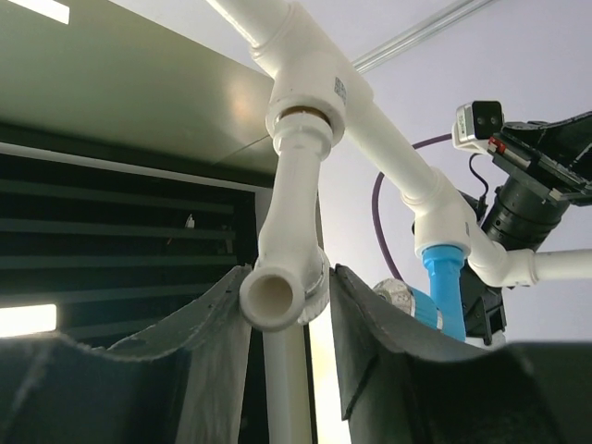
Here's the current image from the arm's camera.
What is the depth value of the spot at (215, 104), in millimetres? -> 1307
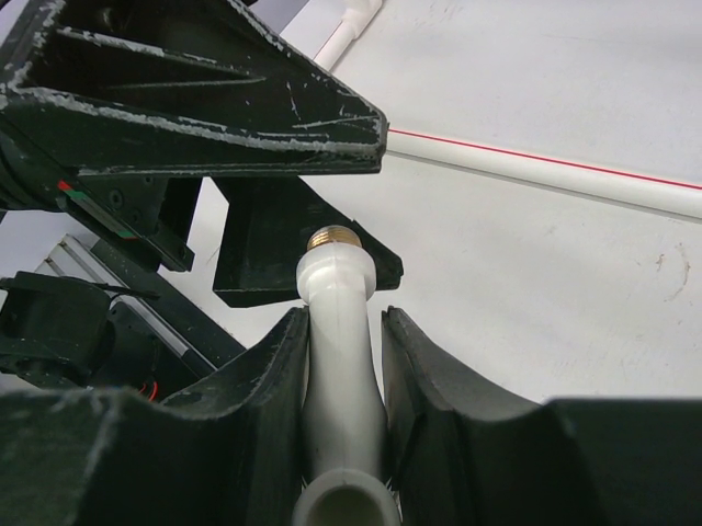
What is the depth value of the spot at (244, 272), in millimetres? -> 176
